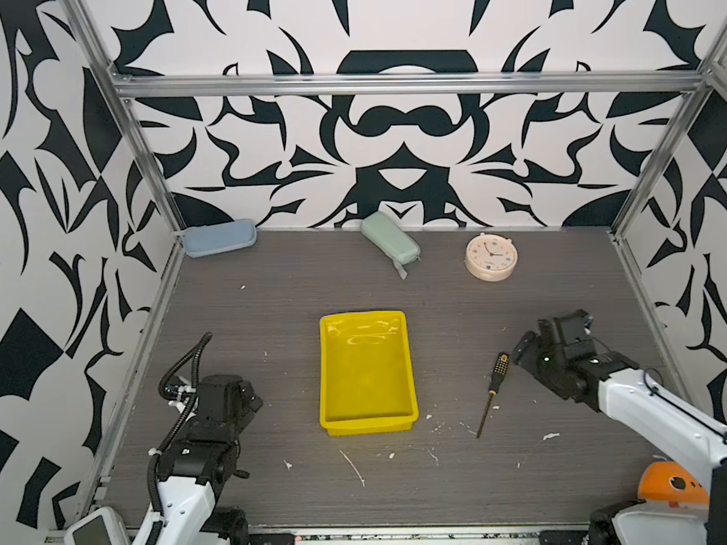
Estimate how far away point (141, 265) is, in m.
1.102
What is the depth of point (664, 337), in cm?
108.3
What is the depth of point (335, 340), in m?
1.026
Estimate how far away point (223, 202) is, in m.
1.211
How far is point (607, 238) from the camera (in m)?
1.242
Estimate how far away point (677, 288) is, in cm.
103.5
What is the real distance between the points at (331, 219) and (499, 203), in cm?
44.9
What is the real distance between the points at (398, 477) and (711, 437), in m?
0.523
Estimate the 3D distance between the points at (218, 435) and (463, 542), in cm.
44.8
